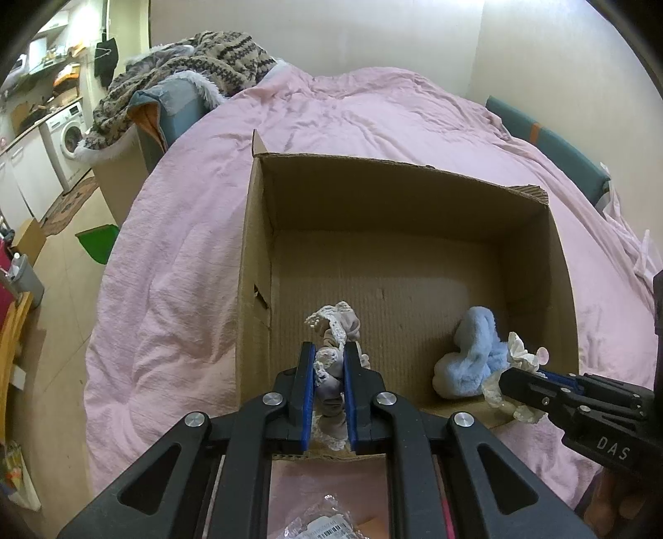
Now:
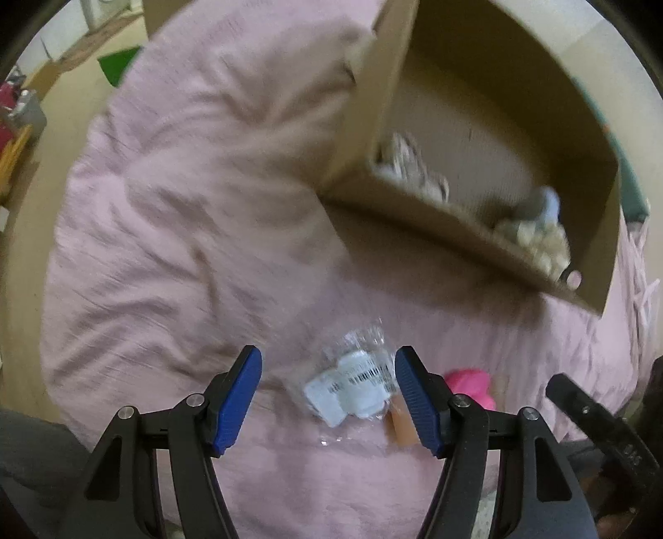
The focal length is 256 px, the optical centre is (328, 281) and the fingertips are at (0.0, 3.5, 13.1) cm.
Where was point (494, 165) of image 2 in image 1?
[419, 305]
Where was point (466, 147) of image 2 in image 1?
[383, 307]
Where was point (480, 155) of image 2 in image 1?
[400, 304]
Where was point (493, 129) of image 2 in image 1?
[411, 261]
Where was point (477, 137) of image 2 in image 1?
[393, 288]
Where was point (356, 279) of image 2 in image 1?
[307, 473]
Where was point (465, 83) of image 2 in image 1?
[366, 235]
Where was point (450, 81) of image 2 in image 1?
[349, 245]
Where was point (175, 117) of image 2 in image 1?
[144, 359]
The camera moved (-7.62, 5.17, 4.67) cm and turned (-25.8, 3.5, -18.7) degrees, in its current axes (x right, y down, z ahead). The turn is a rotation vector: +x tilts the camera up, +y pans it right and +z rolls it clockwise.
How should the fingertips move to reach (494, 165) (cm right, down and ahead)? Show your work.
Match in image 1: (419, 305)
Lens distortion: too large to triangulate
Estimated depth ≈ 18.2 cm
Right of the camera ≈ 15.4 cm
Down from the camera ≈ -10.8 cm
Offset = (right, down, depth) - fingertips = (15.4, -10.8, 18.2) - (0.0, 3.5, 13.1) = (15.4, -14.3, 5.1) cm
Between the fingers? no
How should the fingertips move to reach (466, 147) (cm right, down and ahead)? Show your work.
Match in image 1: (383, 307)
Lens distortion: too large to triangulate
Estimated depth ≈ 17.4 cm
Right of the camera ≈ 11.9 cm
Down from the camera ≈ -11.6 cm
Offset = (right, down, depth) - fingertips = (11.9, -11.6, 17.4) - (0.0, 3.5, 13.1) = (11.9, -15.1, 4.3) cm
Between the fingers? no
